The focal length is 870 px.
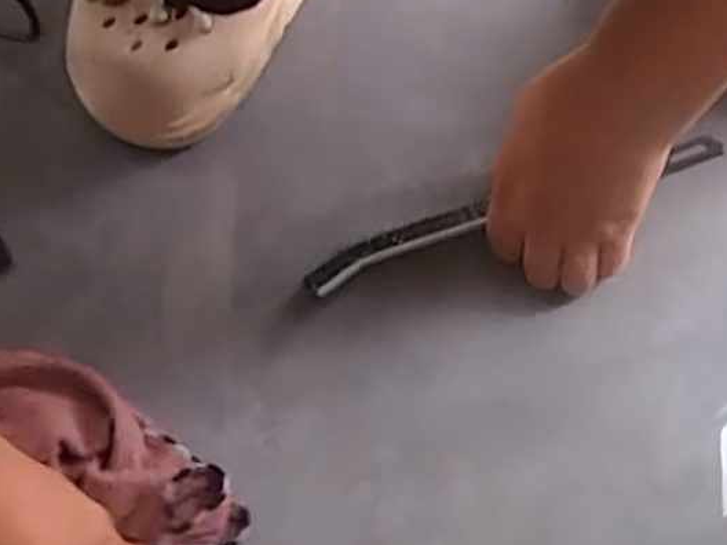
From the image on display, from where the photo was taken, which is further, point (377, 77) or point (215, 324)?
point (377, 77)

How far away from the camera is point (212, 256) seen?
1.568 feet

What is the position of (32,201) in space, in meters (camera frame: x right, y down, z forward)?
(-0.174, -0.035, 0.479)

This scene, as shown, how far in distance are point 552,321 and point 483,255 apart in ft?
0.17

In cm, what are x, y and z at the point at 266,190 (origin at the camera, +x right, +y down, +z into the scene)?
(-5.3, -4.3, 49.4)

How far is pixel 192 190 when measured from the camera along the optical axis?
0.49 metres

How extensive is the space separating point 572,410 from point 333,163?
0.626ft

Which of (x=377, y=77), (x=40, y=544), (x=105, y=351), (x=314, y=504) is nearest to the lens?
(x=40, y=544)

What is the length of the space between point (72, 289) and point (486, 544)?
0.25 meters

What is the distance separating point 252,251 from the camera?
47.8 centimetres

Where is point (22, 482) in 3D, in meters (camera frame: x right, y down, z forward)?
(-0.134, 0.083, 0.341)

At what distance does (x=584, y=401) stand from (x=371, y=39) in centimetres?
24.8

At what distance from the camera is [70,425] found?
1.360ft

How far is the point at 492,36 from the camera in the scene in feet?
1.76

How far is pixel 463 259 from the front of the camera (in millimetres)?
460

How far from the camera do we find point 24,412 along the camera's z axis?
0.41m

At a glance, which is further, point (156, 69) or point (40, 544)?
point (156, 69)

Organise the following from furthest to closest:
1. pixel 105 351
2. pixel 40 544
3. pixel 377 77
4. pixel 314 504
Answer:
pixel 377 77, pixel 105 351, pixel 314 504, pixel 40 544

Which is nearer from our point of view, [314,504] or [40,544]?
[40,544]

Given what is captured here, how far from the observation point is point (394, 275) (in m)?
0.46

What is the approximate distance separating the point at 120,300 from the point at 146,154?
3.37 inches

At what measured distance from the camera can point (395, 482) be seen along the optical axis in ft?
1.39

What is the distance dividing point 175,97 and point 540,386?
9.65 inches
